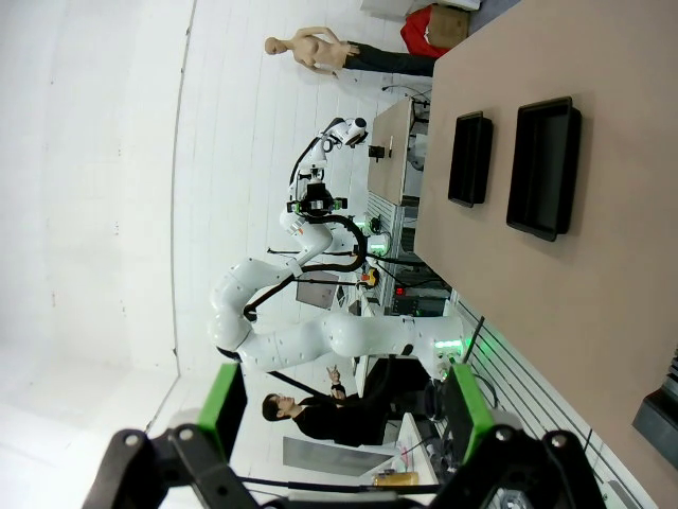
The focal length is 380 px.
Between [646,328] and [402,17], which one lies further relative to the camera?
[402,17]

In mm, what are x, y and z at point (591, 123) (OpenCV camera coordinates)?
(318, -178, 383)

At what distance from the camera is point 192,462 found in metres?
0.079

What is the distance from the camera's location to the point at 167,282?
11.299 feet

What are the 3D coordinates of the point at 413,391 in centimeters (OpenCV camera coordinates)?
(57.1, 99.0, 279.7)

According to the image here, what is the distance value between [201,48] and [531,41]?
3.338 meters

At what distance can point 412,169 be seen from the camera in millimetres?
2086

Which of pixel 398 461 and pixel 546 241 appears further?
pixel 398 461

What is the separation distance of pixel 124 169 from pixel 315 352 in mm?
3103

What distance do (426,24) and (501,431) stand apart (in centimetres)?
328.7

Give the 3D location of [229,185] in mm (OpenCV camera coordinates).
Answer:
(-1008, -718, 3304)

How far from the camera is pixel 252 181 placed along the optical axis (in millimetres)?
3329

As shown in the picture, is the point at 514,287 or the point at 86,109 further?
the point at 86,109

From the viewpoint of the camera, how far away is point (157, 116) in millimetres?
3043

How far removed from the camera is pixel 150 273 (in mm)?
3400

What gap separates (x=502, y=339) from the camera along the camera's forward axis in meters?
0.810

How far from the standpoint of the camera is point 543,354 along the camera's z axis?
18.39 inches

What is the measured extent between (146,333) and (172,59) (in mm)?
2719

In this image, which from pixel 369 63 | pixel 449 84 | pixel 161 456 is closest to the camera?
pixel 161 456

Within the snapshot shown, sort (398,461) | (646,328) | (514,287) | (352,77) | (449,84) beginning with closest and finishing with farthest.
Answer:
(646,328) < (514,287) < (449,84) < (398,461) < (352,77)

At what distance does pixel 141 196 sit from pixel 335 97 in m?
2.036

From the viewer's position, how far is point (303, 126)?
3.272 metres

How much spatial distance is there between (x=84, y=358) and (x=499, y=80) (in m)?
4.518
